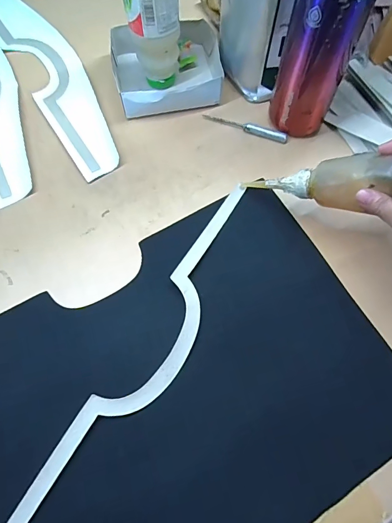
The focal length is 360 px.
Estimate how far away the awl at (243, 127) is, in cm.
46.7
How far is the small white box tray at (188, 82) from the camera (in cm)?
49.2
